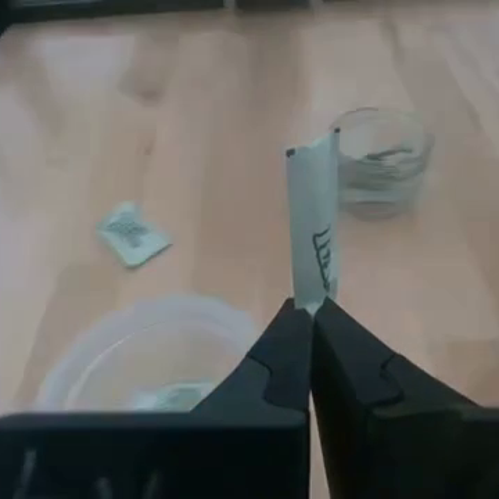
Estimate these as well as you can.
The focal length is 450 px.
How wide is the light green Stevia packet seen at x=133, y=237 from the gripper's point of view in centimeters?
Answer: 3.0 centimetres
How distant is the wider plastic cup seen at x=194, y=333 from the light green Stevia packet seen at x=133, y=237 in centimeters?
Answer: 11.8 centimetres
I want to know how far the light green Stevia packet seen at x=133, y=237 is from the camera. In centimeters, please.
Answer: 32.4 centimetres
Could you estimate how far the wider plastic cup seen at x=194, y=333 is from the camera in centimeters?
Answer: 23.6 centimetres
